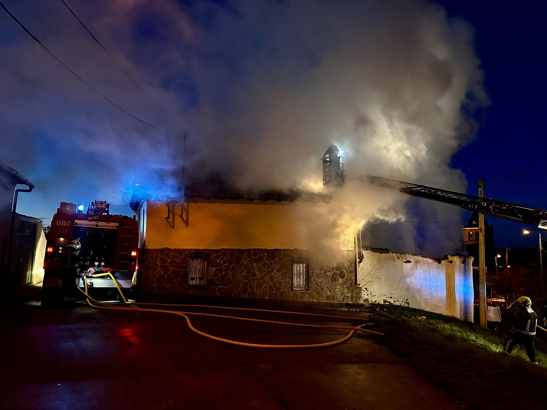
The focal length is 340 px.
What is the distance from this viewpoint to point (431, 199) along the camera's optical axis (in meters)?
19.1

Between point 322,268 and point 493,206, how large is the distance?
36.3ft

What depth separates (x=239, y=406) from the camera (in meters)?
3.67

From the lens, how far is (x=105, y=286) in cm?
1024

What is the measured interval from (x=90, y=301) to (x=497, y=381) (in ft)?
31.3

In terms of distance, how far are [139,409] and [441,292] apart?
15.7 m

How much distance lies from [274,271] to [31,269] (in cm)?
1219

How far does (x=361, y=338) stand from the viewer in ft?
23.5

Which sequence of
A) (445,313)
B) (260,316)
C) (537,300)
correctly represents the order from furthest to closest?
1. (537,300)
2. (445,313)
3. (260,316)

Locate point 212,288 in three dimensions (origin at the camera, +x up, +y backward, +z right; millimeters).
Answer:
(-3033, -12195, -2228)

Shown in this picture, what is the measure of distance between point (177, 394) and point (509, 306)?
3563cm

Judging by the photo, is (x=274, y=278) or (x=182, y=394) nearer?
(x=182, y=394)

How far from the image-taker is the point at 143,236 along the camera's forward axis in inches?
498

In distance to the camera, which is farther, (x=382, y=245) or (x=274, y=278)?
(x=382, y=245)

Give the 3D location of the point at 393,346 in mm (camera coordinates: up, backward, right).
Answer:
(-2712, -6422, 2292)

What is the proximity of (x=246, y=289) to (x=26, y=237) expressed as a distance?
1121 centimetres

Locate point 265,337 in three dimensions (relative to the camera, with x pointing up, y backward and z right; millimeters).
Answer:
(-2625, -6656, -151)

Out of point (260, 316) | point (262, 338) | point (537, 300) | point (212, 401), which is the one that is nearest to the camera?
point (212, 401)

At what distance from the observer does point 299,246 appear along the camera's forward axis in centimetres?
1272

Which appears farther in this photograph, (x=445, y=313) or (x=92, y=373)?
(x=445, y=313)

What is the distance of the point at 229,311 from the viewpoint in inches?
368

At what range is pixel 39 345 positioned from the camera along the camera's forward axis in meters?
5.35

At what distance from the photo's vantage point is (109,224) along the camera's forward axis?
436 inches
